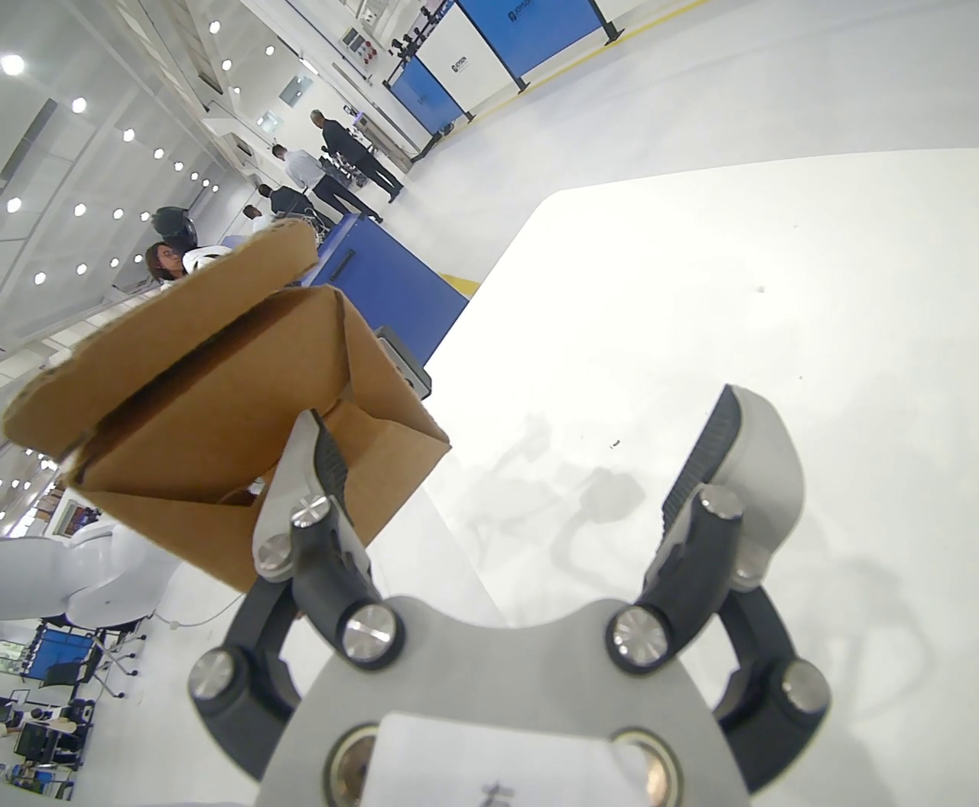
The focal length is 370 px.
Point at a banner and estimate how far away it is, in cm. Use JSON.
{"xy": [453, 51], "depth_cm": 407.7}
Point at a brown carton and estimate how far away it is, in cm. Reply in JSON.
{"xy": [178, 404], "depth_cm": 9.8}
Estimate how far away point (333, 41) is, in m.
4.277
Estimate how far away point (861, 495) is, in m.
0.234
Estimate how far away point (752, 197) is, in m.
0.416
